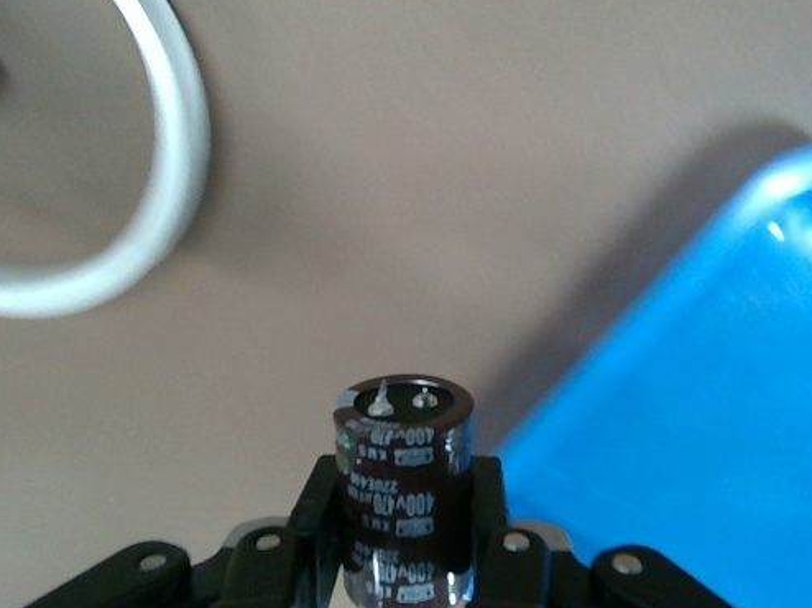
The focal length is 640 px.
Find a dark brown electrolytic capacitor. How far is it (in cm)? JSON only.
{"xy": [403, 424], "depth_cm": 13.2}
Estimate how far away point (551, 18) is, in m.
0.24
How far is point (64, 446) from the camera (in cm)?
31.7
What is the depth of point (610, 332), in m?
0.29
